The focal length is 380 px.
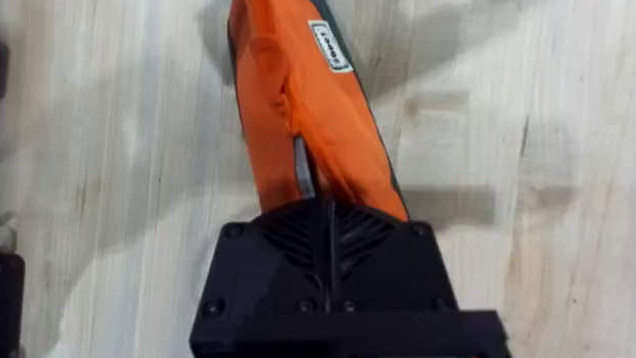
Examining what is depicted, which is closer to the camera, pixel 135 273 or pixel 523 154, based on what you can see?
pixel 523 154

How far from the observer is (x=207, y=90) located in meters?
0.294

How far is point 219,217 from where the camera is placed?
29.9 cm

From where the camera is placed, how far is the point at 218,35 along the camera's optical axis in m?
0.291

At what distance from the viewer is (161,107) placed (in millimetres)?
298

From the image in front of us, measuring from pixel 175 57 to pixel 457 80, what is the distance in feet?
0.713

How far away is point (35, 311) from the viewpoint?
0.317 metres

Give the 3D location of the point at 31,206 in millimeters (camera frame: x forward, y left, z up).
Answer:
(312, 235, -22)

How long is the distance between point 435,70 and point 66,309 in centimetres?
35.2

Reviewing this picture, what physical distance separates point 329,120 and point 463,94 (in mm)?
129

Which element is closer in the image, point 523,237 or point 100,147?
point 523,237

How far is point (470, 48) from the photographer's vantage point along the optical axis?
276 mm

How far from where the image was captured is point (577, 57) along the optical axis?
26.9cm

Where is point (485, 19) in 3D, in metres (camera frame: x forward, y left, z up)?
(0.274, -0.123, 0.118)

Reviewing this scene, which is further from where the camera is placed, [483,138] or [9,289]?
[9,289]

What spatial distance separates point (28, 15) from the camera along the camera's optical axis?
0.304 meters

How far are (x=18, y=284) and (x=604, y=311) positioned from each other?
1.510 feet

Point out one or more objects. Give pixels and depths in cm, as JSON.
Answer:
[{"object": "bag", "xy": [297, 107], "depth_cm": 20.4}, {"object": "short slit", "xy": [297, 163], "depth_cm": 19.7}]
